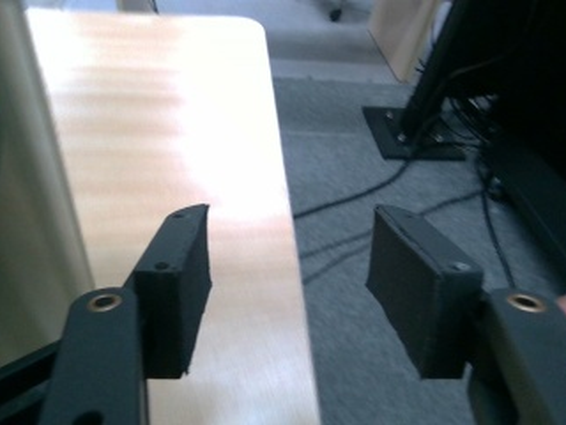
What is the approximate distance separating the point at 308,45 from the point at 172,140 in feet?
5.932

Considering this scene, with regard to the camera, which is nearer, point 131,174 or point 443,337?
point 443,337

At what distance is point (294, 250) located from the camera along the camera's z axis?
19.1 cm

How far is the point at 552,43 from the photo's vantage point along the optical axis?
1004 millimetres

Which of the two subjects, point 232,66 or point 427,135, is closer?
point 232,66

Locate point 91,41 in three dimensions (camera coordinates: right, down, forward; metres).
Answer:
(-0.162, -0.144, 0.313)

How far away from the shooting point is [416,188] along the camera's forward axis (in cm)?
127.6

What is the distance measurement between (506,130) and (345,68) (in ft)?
2.497

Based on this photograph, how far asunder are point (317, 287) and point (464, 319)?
0.944 meters

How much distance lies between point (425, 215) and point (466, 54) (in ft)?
1.586

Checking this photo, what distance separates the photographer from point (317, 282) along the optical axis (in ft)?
3.315

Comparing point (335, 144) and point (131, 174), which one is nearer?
point (131, 174)

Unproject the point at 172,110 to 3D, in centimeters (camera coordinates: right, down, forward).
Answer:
(-7.6, -7.0, 25.9)

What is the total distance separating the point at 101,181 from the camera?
0.207 metres

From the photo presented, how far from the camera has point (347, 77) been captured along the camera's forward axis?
5.555ft

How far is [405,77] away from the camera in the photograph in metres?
1.704

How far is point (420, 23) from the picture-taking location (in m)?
1.560

